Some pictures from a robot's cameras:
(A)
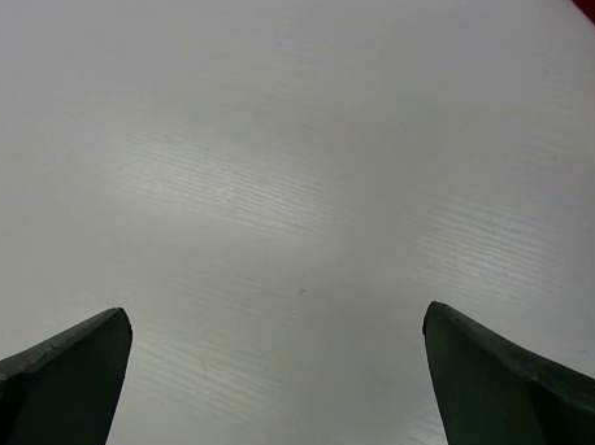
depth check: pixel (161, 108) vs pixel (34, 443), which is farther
It's pixel (161, 108).
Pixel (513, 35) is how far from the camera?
About 33.0 centimetres from the camera.
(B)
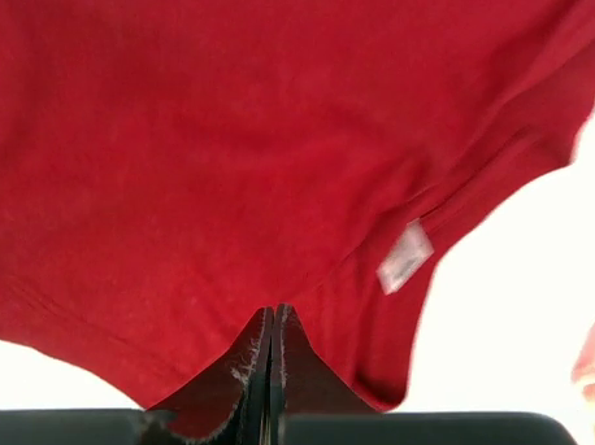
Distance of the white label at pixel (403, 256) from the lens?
Somewhere near 23.6 centimetres.
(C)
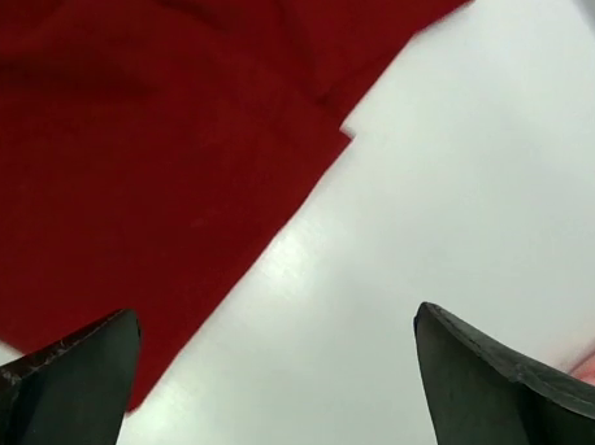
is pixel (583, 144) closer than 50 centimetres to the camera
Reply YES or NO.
YES
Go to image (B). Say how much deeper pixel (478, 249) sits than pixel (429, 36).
4.7 centimetres behind.
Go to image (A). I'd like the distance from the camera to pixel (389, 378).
I'd estimate 32.0 centimetres.
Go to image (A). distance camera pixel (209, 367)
Estimated at 34.8 centimetres.
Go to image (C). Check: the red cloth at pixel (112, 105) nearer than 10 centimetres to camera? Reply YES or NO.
NO
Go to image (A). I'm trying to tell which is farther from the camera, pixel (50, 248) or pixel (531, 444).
Pixel (50, 248) is deeper.
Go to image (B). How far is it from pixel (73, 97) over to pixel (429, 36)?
Around 13.4 centimetres.
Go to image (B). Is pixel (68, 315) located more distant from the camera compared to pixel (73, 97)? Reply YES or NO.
YES
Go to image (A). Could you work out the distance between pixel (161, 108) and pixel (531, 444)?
Around 35.1 centimetres.
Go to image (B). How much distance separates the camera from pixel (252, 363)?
9.8 centimetres or so.
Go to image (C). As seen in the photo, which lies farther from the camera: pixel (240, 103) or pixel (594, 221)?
I think pixel (594, 221).
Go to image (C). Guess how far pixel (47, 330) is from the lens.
Looks like 27.8 centimetres.
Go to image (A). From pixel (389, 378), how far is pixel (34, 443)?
Best guess: 25.8 centimetres.
